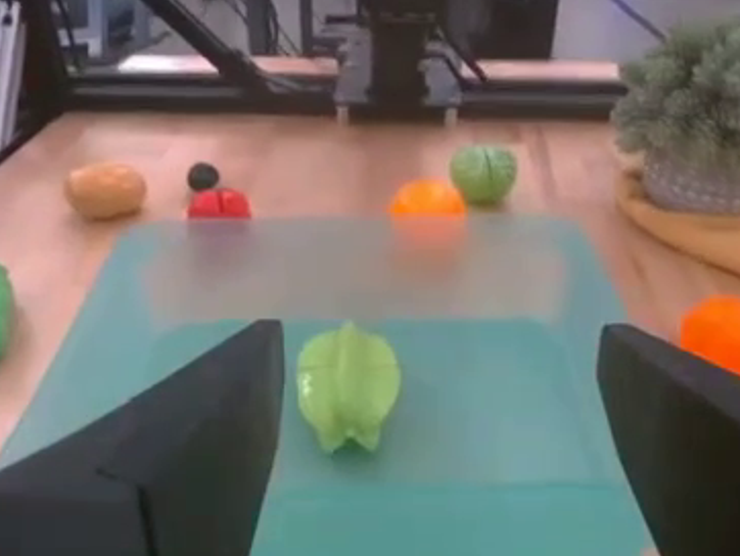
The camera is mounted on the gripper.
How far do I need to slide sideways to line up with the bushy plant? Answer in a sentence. The side offset from the fingertips to the bushy plant works out to 8.2 in to the right.
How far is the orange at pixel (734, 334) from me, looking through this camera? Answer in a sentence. The estimated depth of the orange at pixel (734, 334) from the camera is 13.7 in.
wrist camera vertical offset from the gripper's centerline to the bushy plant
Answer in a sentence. Viewed through the wrist-mounted camera, the bushy plant is displaced vertically from the gripper's boresight by 0.1 in up.
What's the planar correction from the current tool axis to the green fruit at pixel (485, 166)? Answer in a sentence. To line the gripper up with the green fruit at pixel (485, 166) in its own frame, it should move 2.7 in to the right and 2.2 in down.
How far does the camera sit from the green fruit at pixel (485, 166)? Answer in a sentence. The green fruit at pixel (485, 166) sits 19.8 in from the camera.
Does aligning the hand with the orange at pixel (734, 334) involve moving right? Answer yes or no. Yes
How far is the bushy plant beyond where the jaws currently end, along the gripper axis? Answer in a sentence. The forward distance from the fingertips along the gripper's pointing direction to the bushy plant is 12.7 in.
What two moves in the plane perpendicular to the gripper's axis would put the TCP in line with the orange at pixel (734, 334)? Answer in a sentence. In the gripper's own frame, pointing the fingers straight at the orange at pixel (734, 334) calls for a shift of 6.9 in to the right and 4.1 in down.
